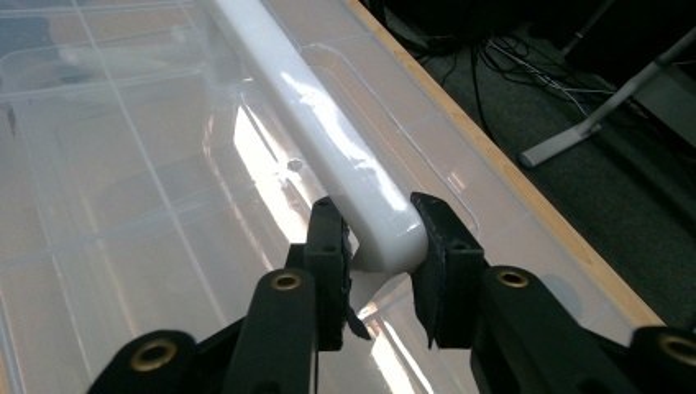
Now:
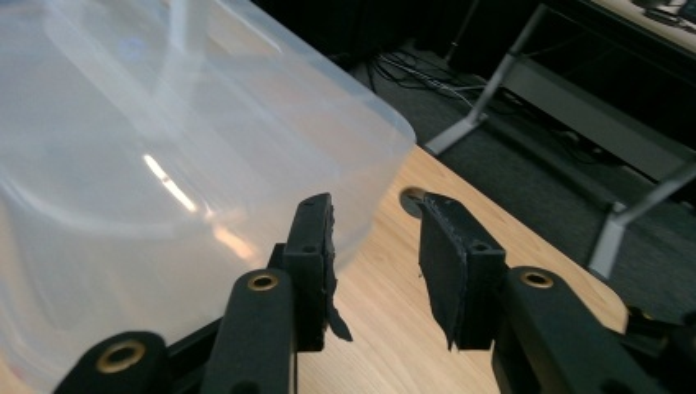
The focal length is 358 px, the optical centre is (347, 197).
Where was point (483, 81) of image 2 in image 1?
[605, 84]
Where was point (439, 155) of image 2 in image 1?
[534, 166]
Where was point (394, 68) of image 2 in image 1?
[501, 56]
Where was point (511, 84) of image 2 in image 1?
[643, 96]
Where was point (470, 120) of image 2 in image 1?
[580, 131]
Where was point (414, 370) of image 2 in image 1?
out of view
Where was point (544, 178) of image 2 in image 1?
[656, 212]
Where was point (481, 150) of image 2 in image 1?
[586, 167]
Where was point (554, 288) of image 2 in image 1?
on the gripper
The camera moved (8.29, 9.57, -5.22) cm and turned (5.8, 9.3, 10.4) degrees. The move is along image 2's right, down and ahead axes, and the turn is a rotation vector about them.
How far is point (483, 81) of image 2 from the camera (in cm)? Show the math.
Match in image 1: (605, 84)
Lens distortion: small
Without the rotation = (605, 84) rotated by (-5.8, -9.3, -10.4) degrees = (502, 96)
Shift in x = 502 - 483 = 19 px
Pixels from centre = 502 - 347 = 155 px
Depth = (focal length × move right - pixels from centre × move ahead) / shift = (358 × 8.29 - 155 × (-5.22)) / 19 = (2967.82 - (-809.1)) / 19 = 3776.92 / 19 = 198.8 cm
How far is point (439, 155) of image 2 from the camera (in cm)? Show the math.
Match in image 1: (534, 166)
Lens distortion: small
Without the rotation = (534, 166) rotated by (-5.8, -9.3, -10.4) degrees = (460, 177)
Shift in y = 177 - 155 = 22 px
Pixels from centre = 177 - 197 = -20 px
Depth = (focal length × move down - pixels from centre × move ahead) / shift = (358 × 9.57 - (-20) × (-5.22)) / 22 = (3426.06 - 104.4) / 22 = 3321.66 / 22 = 151.0 cm
